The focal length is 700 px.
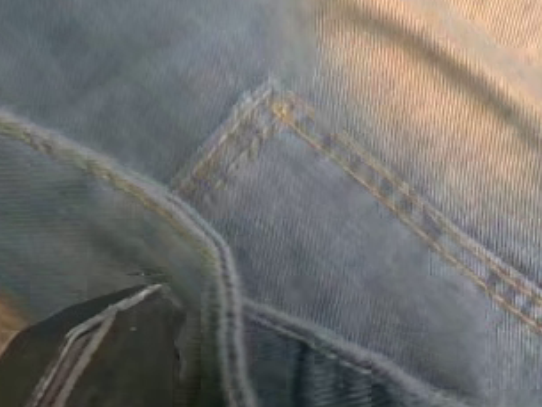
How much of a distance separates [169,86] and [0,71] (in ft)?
0.128

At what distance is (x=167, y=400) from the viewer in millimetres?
91

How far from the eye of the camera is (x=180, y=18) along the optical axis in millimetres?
176

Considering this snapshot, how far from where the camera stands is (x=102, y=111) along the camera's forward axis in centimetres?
16.5

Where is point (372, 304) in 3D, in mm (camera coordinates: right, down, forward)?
(21, 21, 144)

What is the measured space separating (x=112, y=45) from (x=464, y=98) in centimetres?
8.6

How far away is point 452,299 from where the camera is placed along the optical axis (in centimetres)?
15.0

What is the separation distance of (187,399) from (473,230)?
0.085 metres

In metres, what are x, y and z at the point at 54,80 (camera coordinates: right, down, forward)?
(-0.050, -0.028, 0.172)

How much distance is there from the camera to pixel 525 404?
14.0 centimetres

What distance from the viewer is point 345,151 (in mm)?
164

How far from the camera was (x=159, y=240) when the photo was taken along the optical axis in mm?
119

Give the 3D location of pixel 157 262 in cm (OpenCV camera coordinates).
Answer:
(-1.8, 1.0, 11.8)

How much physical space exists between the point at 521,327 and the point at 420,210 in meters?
0.035

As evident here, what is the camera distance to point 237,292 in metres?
0.115

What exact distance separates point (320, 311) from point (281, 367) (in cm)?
2.9

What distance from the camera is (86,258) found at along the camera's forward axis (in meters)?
0.123

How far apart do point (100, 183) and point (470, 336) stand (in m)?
0.081
